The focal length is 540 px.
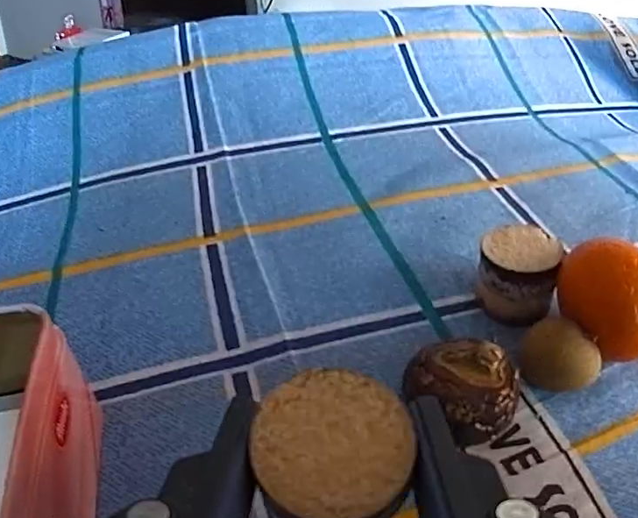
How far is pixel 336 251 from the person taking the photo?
24.1 centimetres

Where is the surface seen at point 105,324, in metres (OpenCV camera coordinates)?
(-0.087, 0.026, 0.206)

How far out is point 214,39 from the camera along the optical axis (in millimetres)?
351

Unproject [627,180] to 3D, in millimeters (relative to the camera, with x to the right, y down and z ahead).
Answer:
(186, -49, 283)

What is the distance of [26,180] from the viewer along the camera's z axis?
0.296 m

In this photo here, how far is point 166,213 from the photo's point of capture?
0.899ft

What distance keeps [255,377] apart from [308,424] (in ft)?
0.289

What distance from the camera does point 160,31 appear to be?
35.7 cm

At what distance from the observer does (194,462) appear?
0.091 metres

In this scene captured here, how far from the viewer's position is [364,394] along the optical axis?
10.4 centimetres

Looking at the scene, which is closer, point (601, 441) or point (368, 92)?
point (601, 441)

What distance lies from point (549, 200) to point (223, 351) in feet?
0.622

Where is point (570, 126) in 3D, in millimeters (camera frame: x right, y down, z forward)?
(181, -97, 348)

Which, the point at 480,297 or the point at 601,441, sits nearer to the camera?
the point at 601,441

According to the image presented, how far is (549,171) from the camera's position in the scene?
29.4 cm

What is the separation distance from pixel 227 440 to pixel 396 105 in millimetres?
294

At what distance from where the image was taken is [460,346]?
166 millimetres

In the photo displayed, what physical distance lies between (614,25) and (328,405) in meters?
0.494

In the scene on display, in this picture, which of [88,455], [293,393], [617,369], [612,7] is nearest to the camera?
[293,393]

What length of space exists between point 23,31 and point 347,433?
4.047m

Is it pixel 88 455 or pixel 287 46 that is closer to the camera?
pixel 88 455

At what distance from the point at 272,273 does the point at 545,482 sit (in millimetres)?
139

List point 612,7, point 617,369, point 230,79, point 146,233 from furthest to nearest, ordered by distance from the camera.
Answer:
point 612,7 > point 230,79 > point 146,233 > point 617,369
